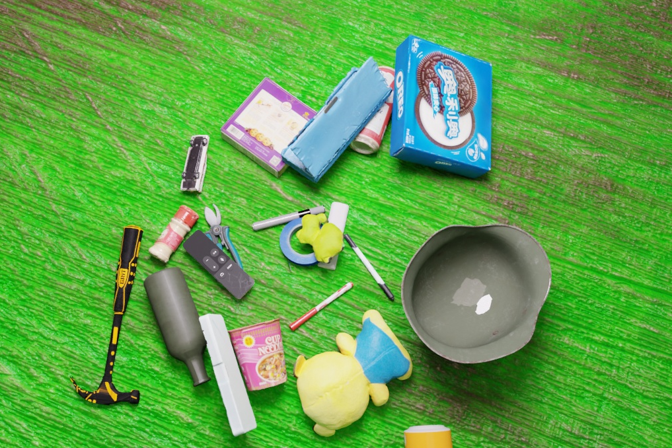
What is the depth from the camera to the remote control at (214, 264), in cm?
110.3
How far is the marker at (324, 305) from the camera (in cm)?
111.0
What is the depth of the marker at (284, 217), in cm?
114.8
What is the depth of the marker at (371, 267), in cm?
113.4
